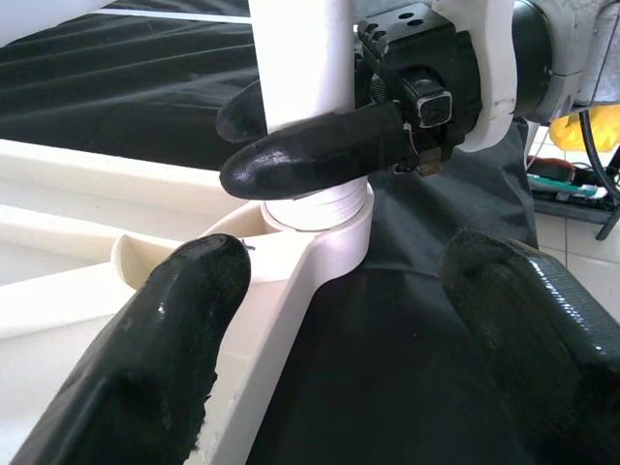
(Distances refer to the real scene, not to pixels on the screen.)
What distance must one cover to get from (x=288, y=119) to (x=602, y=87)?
0.363 feet

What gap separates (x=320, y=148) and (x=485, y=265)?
66 mm

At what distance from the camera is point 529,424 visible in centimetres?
6.7

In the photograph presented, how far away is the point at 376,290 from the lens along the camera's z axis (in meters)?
0.20

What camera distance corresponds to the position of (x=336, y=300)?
195mm

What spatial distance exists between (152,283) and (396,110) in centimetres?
9.7

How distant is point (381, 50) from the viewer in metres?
0.13

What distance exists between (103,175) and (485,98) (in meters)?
0.20

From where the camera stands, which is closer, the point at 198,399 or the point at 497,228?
the point at 198,399

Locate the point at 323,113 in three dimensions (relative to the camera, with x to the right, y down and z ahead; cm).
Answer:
(0.2, -4.0, 13.5)

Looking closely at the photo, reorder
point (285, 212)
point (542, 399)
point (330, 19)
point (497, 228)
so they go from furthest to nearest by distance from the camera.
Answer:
point (497, 228), point (285, 212), point (330, 19), point (542, 399)

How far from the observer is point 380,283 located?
0.20 meters

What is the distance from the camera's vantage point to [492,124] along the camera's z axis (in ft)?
0.44

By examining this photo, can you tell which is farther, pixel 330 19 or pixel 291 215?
pixel 291 215

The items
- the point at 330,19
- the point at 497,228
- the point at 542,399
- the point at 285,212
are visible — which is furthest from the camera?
the point at 497,228

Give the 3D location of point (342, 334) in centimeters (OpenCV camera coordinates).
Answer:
(1.2, 4.8, 18.1)

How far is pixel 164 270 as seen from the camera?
0.234 ft

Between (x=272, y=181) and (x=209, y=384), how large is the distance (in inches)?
2.77

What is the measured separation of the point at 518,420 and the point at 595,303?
0.97 inches

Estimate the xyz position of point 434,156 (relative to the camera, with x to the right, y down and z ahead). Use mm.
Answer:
(42, -26, 139)

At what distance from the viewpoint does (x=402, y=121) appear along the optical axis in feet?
0.43

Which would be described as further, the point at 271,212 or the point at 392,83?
the point at 271,212

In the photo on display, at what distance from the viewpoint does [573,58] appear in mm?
130
